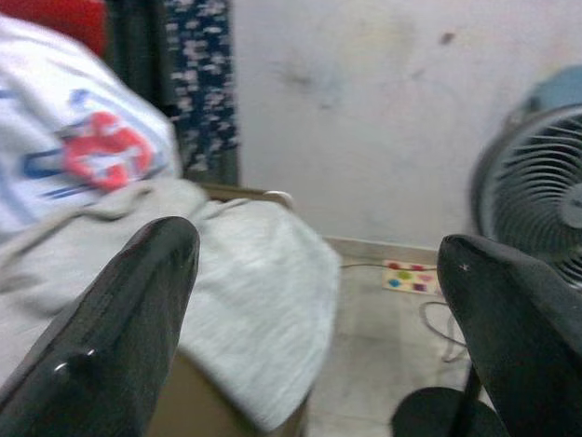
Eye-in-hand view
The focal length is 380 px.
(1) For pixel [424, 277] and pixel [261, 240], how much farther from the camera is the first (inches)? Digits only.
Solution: 44.9
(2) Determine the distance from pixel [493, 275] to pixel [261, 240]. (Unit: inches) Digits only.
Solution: 10.0
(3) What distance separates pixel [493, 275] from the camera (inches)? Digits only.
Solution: 3.0
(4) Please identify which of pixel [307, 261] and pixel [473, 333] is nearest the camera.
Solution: pixel [473, 333]
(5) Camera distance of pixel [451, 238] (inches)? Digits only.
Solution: 3.8
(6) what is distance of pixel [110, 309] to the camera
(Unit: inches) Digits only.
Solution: 2.5
